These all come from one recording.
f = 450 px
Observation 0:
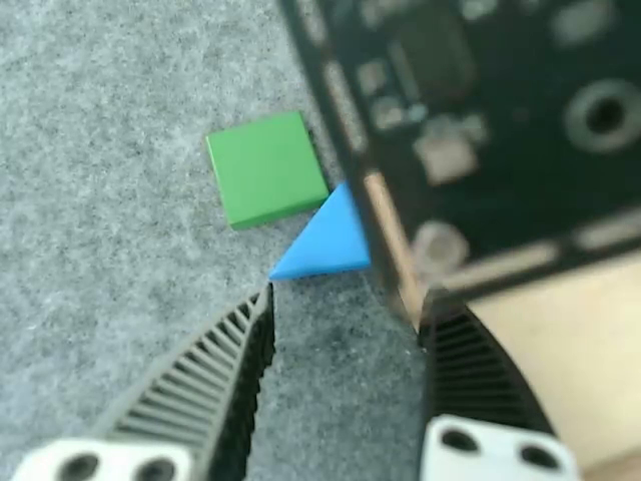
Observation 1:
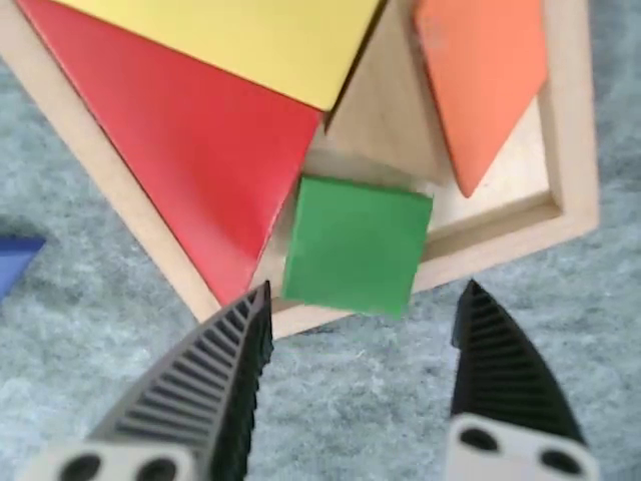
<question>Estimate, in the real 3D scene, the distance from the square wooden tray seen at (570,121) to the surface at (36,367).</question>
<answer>about 19 cm</answer>
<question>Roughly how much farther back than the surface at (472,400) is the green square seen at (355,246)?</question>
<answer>about 3 cm</answer>
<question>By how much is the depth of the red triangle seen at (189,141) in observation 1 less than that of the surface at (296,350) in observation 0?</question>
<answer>3 cm</answer>
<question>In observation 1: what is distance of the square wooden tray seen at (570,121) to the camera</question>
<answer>about 11 cm</answer>
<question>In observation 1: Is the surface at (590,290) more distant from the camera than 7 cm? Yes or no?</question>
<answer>yes</answer>
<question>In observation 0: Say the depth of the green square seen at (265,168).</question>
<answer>about 14 cm</answer>
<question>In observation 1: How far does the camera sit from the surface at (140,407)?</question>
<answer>about 8 cm</answer>
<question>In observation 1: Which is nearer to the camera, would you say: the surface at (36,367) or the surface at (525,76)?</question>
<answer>the surface at (525,76)</answer>
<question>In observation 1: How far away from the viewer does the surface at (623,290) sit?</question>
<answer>about 15 cm</answer>
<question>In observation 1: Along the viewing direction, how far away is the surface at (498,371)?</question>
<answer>about 9 cm</answer>
